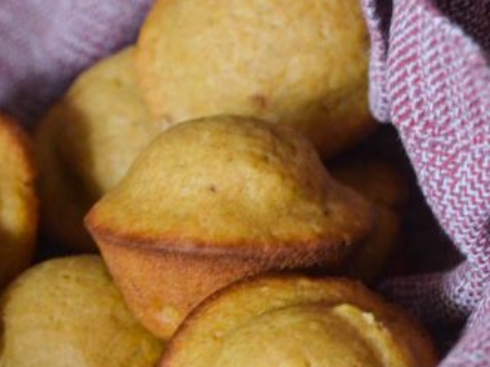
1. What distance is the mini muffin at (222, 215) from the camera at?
about 45.6 centimetres
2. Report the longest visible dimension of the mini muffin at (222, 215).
about 5.0 centimetres
